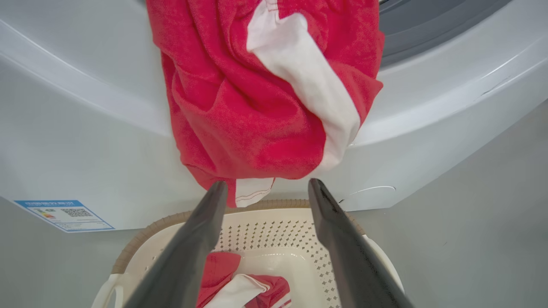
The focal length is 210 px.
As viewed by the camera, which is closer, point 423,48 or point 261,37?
point 261,37

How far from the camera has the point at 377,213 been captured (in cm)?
43.0

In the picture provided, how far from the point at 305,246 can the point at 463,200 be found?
0.472m

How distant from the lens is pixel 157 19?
10.1cm

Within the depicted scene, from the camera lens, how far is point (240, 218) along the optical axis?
0.256 metres

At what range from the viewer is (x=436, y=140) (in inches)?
9.33

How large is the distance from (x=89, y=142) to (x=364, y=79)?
189 millimetres

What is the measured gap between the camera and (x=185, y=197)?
0.244 meters

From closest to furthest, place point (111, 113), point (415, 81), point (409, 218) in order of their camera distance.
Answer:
1. point (111, 113)
2. point (415, 81)
3. point (409, 218)

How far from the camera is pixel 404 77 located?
0.587 ft

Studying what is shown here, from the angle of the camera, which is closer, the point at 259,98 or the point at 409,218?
the point at 259,98

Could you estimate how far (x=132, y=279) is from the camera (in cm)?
20.2

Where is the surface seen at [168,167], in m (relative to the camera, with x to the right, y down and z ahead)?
(-0.093, 0.017, 0.190)

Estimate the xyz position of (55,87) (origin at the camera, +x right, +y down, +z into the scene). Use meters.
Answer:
(-0.124, -0.035, 0.114)

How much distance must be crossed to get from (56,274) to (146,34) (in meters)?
0.364

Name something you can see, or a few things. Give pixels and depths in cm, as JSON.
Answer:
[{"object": "blue label sticker", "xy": [64, 214], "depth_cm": 22.8}, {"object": "cream basket", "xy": [274, 227], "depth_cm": 29.0}]

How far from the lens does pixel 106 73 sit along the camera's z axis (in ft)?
0.418

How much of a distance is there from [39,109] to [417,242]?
557mm
